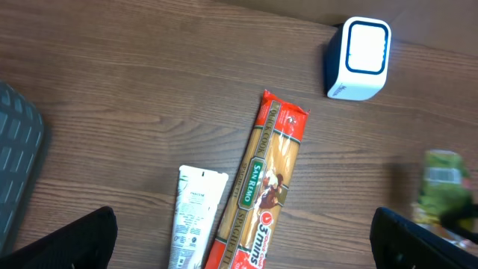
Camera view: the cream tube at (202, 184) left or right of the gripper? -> left
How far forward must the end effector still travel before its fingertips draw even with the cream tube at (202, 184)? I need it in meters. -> about 0.228 m
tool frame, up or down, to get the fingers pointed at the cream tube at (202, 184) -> down
